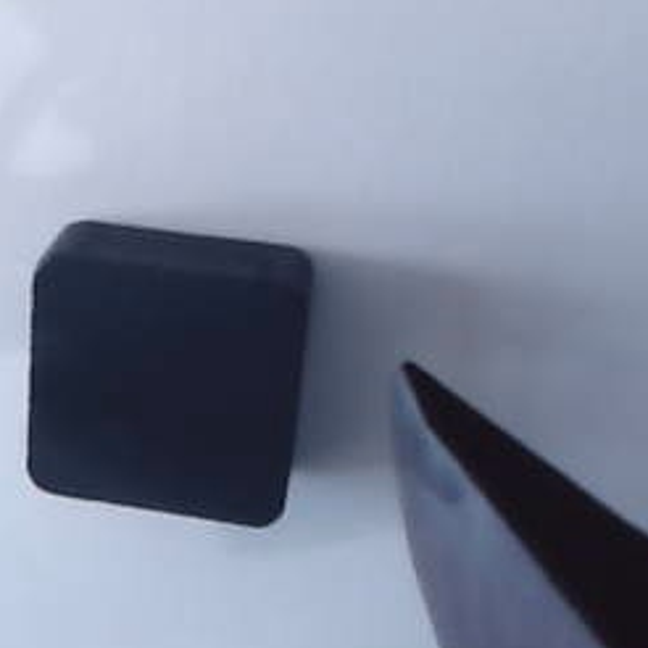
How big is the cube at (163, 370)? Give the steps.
Physical size ~ 3.3 cm
Edge pixels: (146, 510), (181, 232)
Size in the image = sqrt((181 - 146)**2 + (510 - 232)**2) = 280 px
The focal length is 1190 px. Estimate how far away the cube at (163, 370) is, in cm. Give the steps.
Distance from the camera = focal length * physical size / size in the image = 1190 * 3.3 / 280 = 14.0 cm
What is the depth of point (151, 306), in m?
0.13
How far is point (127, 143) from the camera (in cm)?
14.0
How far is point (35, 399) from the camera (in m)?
0.14
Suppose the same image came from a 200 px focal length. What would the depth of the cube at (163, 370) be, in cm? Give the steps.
Distance from the camera = focal length * physical size / size in the image = 200 * 3.3 / 280 = 2.4 cm
